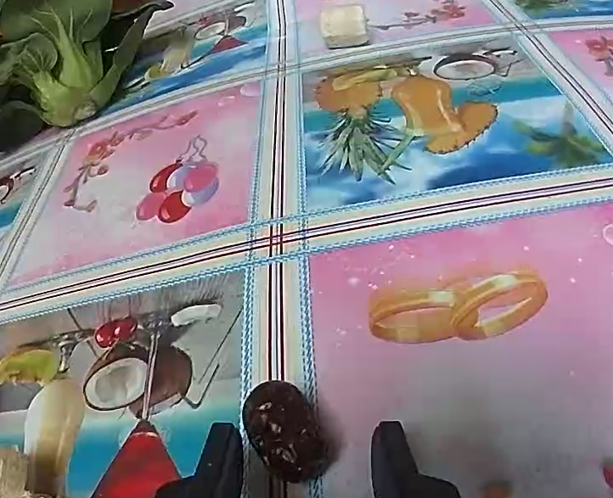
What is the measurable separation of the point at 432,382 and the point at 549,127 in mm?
128

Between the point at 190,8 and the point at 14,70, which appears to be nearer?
the point at 14,70

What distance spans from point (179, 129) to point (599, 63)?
224 mm

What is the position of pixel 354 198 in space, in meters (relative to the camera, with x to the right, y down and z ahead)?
(0.018, -0.019, 0.193)

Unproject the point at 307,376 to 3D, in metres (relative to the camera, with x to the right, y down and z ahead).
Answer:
(0.000, 0.036, 0.144)

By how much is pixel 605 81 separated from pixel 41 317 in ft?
0.91

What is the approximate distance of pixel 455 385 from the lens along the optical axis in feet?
0.43

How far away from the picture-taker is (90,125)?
0.32 meters

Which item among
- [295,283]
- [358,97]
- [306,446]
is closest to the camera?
[306,446]

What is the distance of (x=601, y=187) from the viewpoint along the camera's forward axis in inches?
6.61

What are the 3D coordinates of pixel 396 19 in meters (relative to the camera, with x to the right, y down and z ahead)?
(0.057, -0.149, 0.310)

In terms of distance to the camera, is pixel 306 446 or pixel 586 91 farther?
pixel 586 91

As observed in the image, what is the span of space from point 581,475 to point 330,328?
8.3 cm

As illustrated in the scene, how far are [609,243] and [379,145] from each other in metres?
0.10

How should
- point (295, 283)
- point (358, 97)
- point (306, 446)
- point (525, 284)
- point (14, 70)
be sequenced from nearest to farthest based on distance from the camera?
point (306, 446), point (525, 284), point (295, 283), point (358, 97), point (14, 70)

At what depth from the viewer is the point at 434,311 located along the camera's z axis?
14.9cm

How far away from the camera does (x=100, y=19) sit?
1.009 ft

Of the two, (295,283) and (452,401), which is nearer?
(452,401)

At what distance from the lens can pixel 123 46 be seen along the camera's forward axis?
32.9 centimetres

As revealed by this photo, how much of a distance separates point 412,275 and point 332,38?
0.18 m

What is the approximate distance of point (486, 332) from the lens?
0.460 ft

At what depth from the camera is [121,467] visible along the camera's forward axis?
0.14 meters

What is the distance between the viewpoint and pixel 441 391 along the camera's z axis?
0.429 ft
